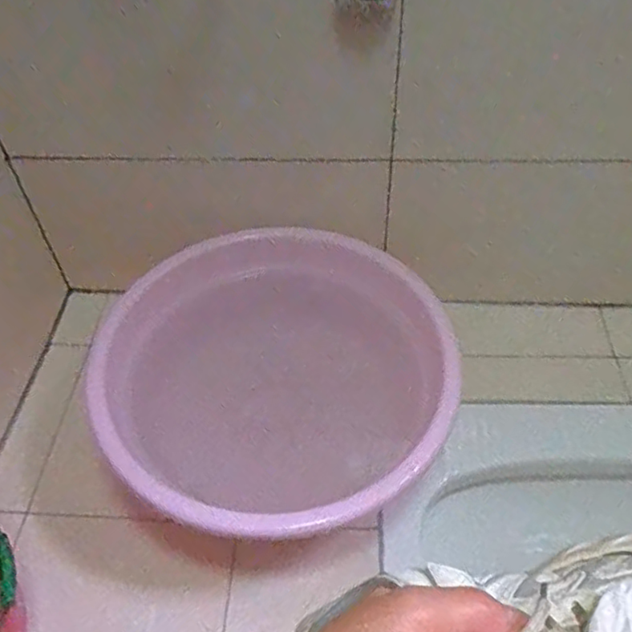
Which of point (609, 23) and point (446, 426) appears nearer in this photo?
point (446, 426)

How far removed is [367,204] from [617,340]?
46.7 centimetres

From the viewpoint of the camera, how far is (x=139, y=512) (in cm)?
81.0

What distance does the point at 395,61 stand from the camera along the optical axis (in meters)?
0.737

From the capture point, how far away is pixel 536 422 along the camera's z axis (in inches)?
35.36

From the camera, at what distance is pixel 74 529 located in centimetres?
79.5

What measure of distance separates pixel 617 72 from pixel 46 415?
0.959 meters

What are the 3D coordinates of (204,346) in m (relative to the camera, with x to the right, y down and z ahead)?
(-0.166, 0.045, 0.871)

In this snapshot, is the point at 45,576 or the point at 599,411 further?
the point at 599,411

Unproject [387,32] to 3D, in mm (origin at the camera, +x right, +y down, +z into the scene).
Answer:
(87, -344, 710)

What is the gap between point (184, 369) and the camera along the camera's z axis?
84.0 cm

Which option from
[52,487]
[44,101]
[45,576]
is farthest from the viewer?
[52,487]

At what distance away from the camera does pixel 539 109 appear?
833 millimetres

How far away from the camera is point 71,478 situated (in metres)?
0.844

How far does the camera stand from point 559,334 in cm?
98.7

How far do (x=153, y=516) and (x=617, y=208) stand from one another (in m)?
0.820

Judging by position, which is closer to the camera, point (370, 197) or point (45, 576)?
point (45, 576)

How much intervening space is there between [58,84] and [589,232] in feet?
2.550

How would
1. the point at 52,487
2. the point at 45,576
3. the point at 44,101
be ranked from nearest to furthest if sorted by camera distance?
1. the point at 44,101
2. the point at 45,576
3. the point at 52,487

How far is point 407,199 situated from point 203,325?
1.193ft

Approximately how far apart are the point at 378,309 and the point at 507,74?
1.212 feet

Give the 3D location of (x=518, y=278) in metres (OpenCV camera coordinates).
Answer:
(0.340, -0.063, 0.984)

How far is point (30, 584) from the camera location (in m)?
0.751
